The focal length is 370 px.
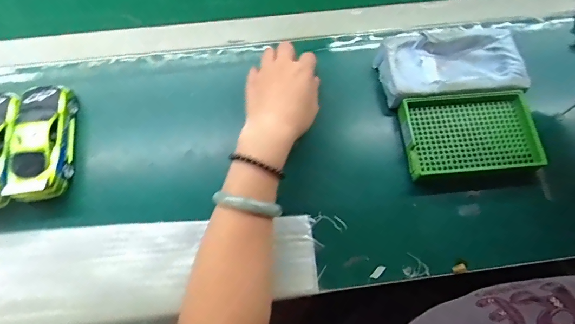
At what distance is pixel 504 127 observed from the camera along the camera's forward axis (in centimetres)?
41.7

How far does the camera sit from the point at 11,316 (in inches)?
13.77

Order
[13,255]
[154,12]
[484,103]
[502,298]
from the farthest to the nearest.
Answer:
1. [154,12]
2. [484,103]
3. [13,255]
4. [502,298]

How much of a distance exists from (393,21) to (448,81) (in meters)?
0.13

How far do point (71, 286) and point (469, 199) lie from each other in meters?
0.42

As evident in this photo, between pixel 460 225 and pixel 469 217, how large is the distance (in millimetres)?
13

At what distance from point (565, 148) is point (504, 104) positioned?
8.0 cm

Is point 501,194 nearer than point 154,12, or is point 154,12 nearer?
point 501,194

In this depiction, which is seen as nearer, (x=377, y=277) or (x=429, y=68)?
(x=377, y=277)

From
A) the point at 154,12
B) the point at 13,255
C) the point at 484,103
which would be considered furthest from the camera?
the point at 154,12

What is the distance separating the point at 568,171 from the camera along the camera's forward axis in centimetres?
40.3

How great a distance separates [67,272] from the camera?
0.36 meters

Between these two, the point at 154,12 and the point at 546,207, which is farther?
the point at 154,12

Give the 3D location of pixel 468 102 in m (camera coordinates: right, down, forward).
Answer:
(0.206, -0.068, 0.423)

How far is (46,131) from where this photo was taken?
1.259ft

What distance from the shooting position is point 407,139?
0.41 meters

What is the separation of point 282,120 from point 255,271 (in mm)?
146

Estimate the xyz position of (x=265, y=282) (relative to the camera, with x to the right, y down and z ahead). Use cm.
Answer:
(-2.1, 11.5, 35.4)

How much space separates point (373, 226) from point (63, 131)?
1.148 feet

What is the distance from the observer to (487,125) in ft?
1.37

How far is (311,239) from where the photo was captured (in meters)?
0.38

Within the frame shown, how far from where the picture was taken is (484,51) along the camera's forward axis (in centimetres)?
44.0

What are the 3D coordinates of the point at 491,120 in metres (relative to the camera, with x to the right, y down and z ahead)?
(0.230, -0.047, 0.419)
